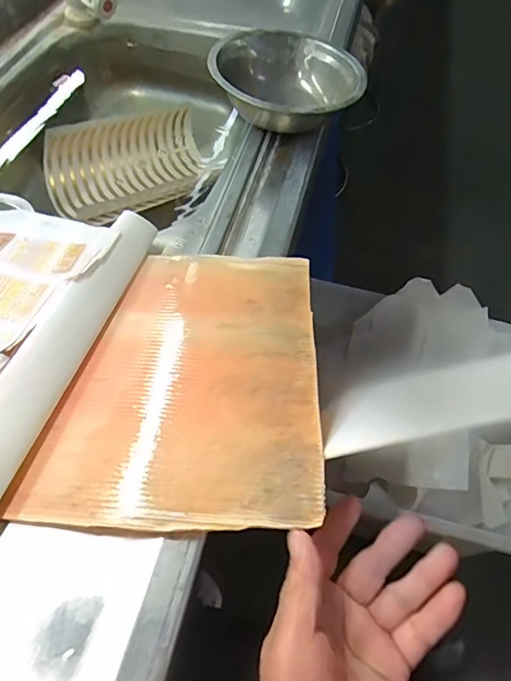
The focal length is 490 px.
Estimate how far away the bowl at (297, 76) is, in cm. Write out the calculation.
Edges: (206, 64), (367, 83)
Physical size ≈ 18.2 cm
Size in the image = √((367 − 206)² + (83 − 64)²) = 162 px
Depth = focal length × physical size / size in the image = 490 × 18.2 / 162 = 55.0 cm
